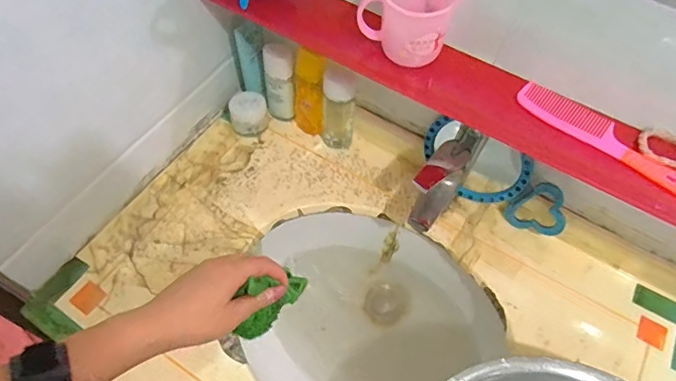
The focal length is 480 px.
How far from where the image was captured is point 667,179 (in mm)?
504

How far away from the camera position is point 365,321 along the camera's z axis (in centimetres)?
80.2

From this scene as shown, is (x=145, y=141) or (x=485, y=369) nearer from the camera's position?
(x=485, y=369)

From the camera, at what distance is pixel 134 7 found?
59.0 cm

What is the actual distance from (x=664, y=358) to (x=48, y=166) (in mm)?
829

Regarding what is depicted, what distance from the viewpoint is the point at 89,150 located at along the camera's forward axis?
0.631 meters

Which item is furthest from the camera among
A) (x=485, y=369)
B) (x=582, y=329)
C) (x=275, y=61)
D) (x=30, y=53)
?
(x=275, y=61)

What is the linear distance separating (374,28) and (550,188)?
1.088 feet

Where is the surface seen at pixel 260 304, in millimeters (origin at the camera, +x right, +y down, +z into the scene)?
(-73, 108, 455)

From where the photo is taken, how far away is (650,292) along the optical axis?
695 millimetres

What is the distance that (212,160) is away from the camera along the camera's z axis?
2.591 feet

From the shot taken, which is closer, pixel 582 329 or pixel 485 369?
pixel 485 369

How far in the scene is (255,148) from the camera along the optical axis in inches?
31.65

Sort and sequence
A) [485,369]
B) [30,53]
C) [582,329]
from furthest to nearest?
[582,329], [485,369], [30,53]

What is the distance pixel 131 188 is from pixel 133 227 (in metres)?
0.060

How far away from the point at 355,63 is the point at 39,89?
14.61 inches

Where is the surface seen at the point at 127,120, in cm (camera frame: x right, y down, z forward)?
(-29.2, -9.7, 66.8)

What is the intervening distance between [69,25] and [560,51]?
0.555m

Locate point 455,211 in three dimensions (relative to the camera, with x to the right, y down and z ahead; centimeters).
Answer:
(18.3, 3.3, 74.7)

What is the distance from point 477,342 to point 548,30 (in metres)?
0.474

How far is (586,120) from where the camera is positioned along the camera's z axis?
21.67 inches

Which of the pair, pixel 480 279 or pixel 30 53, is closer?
pixel 30 53

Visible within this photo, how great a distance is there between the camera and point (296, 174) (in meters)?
0.782
